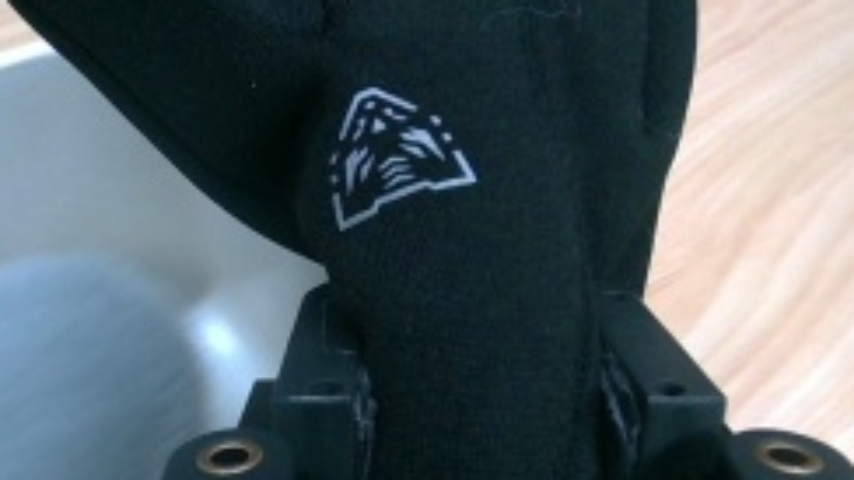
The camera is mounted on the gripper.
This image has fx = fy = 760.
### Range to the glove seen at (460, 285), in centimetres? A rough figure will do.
That's 9 centimetres.

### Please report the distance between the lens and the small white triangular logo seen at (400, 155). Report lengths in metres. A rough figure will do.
Around 0.09 metres.

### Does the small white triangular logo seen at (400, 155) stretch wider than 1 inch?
no

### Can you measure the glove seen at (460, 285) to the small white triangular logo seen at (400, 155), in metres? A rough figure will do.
Somewhere around 0.02 metres.

